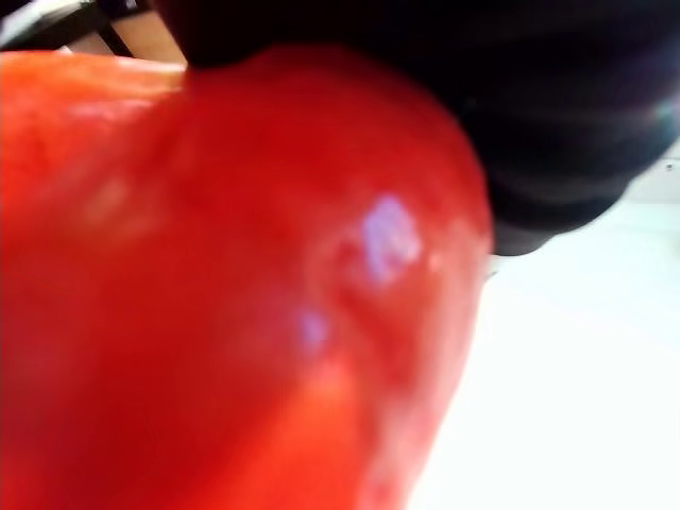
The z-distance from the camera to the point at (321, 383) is 54 mm.
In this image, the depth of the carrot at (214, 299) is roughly 51 mm.
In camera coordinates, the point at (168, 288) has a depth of 50 mm.
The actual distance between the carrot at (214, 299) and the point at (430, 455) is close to 74 mm.
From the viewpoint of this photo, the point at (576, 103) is 68 mm away.
